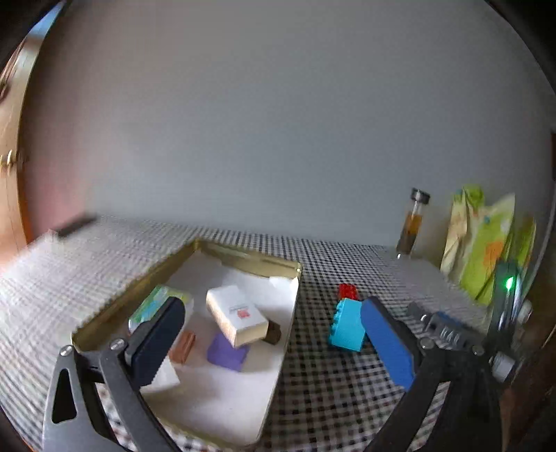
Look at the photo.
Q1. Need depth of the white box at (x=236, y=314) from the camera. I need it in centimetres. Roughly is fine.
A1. 22 centimetres, roughly.

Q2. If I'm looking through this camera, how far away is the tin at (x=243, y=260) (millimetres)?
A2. About 364 millimetres.

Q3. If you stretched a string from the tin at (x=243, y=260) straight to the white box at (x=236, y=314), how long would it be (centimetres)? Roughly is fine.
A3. Roughly 16 centimetres.

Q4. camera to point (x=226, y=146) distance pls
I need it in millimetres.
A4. 479 millimetres, roughly.

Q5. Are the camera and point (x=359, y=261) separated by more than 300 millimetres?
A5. Yes

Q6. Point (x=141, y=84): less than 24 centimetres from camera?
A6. No

